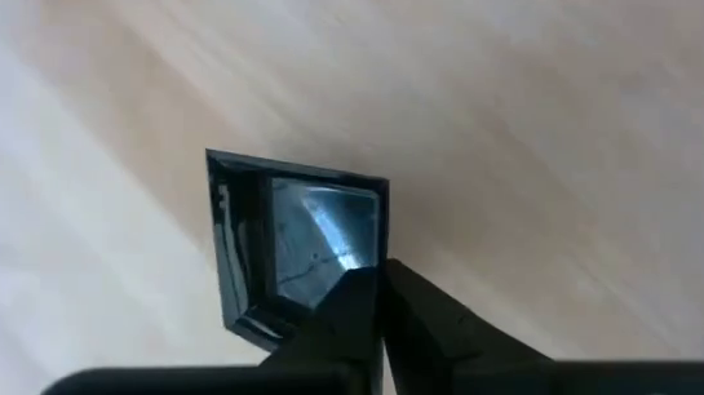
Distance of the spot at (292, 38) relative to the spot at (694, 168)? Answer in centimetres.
10.2
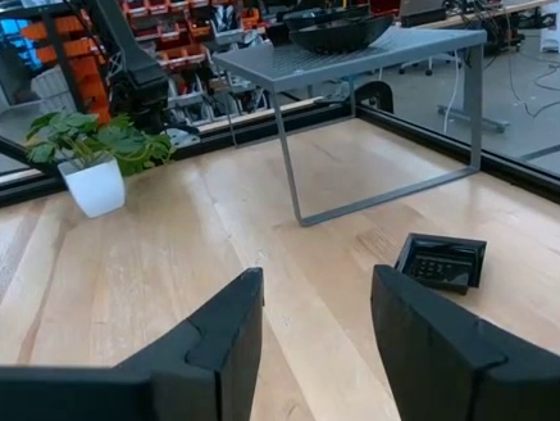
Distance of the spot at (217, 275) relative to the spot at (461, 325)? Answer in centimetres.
33.4
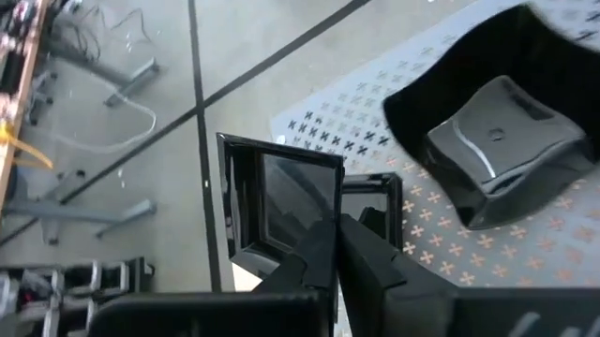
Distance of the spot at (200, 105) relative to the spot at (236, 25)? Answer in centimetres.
60.1
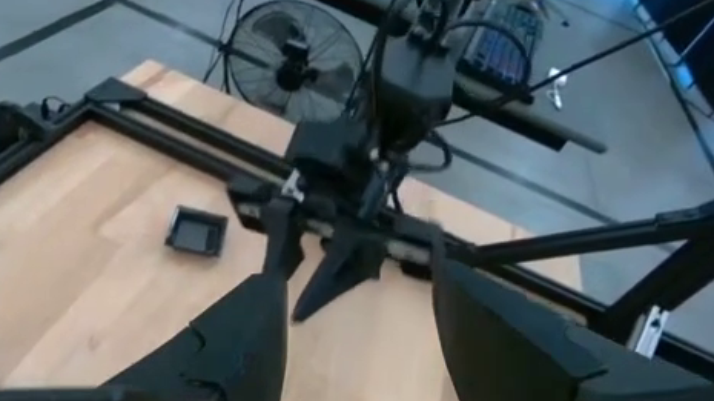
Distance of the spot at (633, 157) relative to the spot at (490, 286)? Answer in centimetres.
344.6
